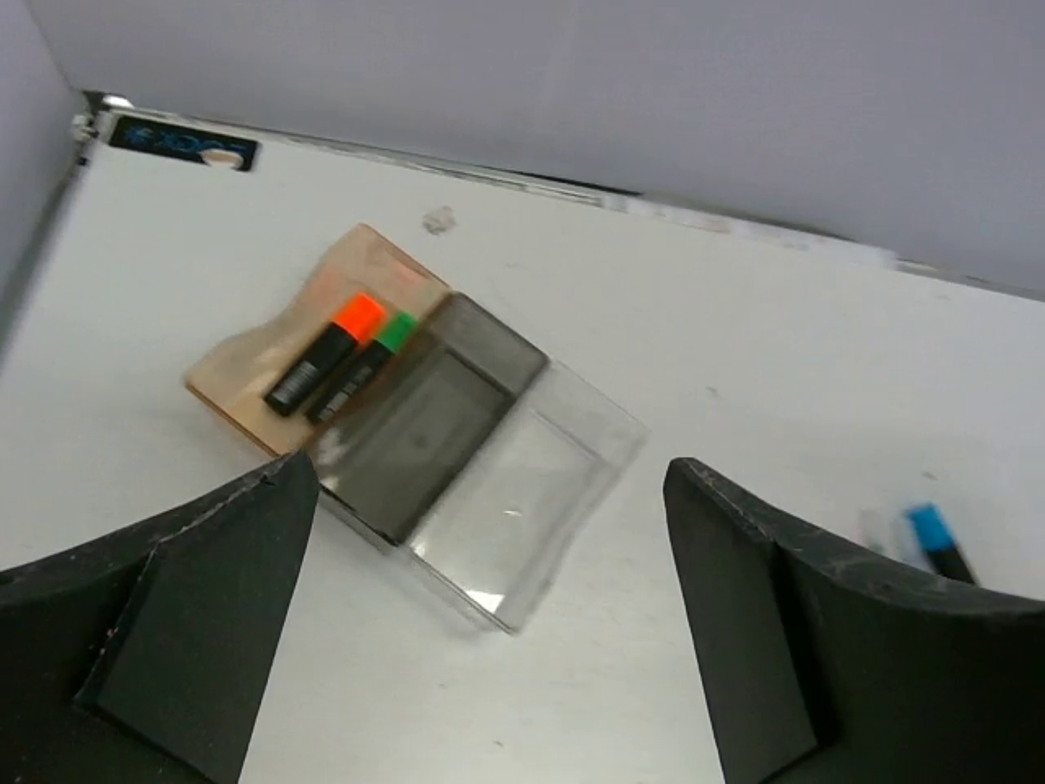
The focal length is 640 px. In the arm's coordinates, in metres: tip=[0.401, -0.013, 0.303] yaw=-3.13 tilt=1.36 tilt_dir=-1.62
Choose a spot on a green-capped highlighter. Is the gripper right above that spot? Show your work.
Green-capped highlighter: pixel (364, 366)
Where the gripper would land: (379, 626)
Error right in the picture ≈ -0.027 m
Error up in the picture ≈ 0.168 m
Picture right, in the arm's axes = (cos(yaw), sin(yaw)) = (cos(-3.13), sin(-3.13)) = (-1.000, -0.012)
Picture up, in the arm's axes = (-sin(yaw), cos(yaw)) = (0.012, -1.000)
Move = error right × picture right + error up × picture up = -0.027 × (-1.000, -0.012) + 0.168 × (0.012, -1.000) = (0.029, -0.168) m
Target = tip + move = (0.401, -0.013) + (0.029, -0.168) = (0.430, -0.181) m
Distance to move = √(0.029² + (-0.168)²) = 0.170 m
Lined up (within 0.02 m)? 0.170 ≥ 0.02, so no
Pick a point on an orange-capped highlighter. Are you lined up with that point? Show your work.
Orange-capped highlighter: pixel (361, 317)
Where the gripper would land: (379, 626)
Error right in the picture ≈ -0.033 m
Error up in the picture ≈ 0.205 m
Picture right, in the arm's axes = (cos(yaw), sin(yaw)) = (cos(-3.13), sin(-3.13)) = (-1.000, -0.012)
Picture up, in the arm's axes = (-sin(yaw), cos(yaw)) = (0.012, -1.000)
Move = error right × picture right + error up × picture up = -0.033 × (-1.000, -0.012) + 0.205 × (0.012, -1.000) = (0.035, -0.205) m
Target = tip + move = (0.401, -0.013) + (0.035, -0.205) = (0.436, -0.218) m
Distance to move = √(0.035² + (-0.205)²) = 0.208 m
Lined up (within 0.02 m)? 0.208 ≥ 0.02, so no
